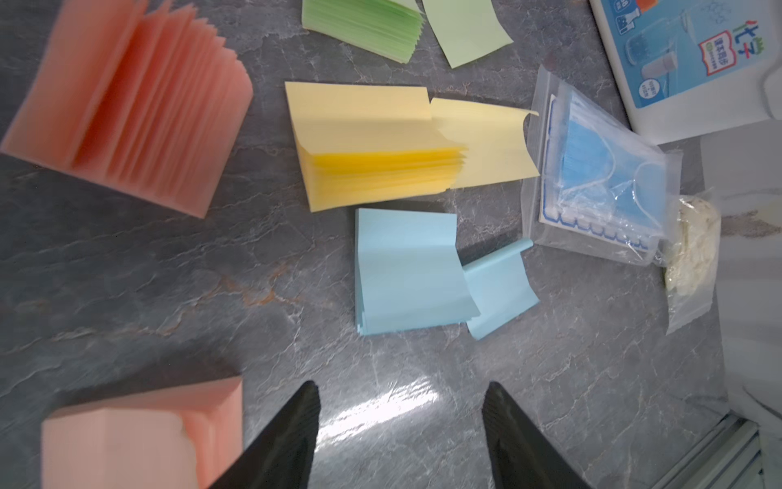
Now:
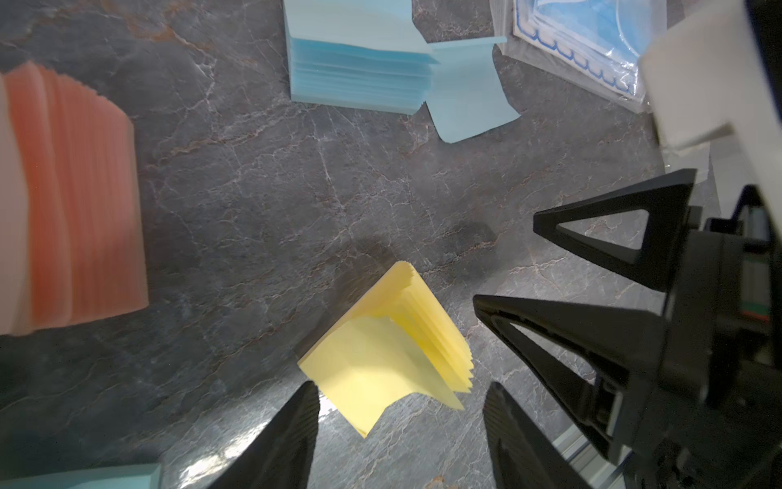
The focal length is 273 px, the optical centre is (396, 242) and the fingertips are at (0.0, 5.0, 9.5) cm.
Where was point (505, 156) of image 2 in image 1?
[523, 332]
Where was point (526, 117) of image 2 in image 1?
[544, 293]
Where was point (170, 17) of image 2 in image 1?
[273, 282]
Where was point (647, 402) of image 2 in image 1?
out of view
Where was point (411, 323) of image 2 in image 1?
out of view
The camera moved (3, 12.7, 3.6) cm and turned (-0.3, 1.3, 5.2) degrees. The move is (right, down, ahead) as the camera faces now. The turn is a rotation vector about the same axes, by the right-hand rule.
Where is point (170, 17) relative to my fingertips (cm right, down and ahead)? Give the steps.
Same point in image 1: (273, 282)
Lens distortion: small
Without the rotation = (273, 282) rotated by (0.3, -1.3, -5.2) degrees = (270, 292)
Parallax in y = 292 - 17 = 275 px
Pixels from centre = 292 - 242 = 50 px
Depth = (focal length * move down - pixels from centre * move ahead) / parallax = (273 * 12.7 - 50 * 3.6) / 275 = (3467.1 - 180) / 275 = 3287.1 / 275 = 12.0 cm
Right of the camera ≈ -10.0 cm
Down from the camera ≈ -9.3 cm
Offset = (right, down, depth) - fingertips = (-10.0, -9.3, 12.0) - (0.0, 5.0, 9.5) = (-10.0, -14.3, 2.5) cm
If I closed now, would that point be between the fingertips? no
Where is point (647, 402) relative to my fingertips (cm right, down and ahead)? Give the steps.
Same point in image 1: out of view, so can't triangulate
Depth by eye ≈ 8.6 cm
Right of the camera ≈ 7.9 cm
Down from the camera ≈ 4.8 cm
Offset = (right, down, depth) - fingertips = (7.9, 4.8, 8.6) - (0.0, 5.0, 9.5) = (7.9, -0.2, -0.9) cm
If I closed now, would that point be between the fingertips? no
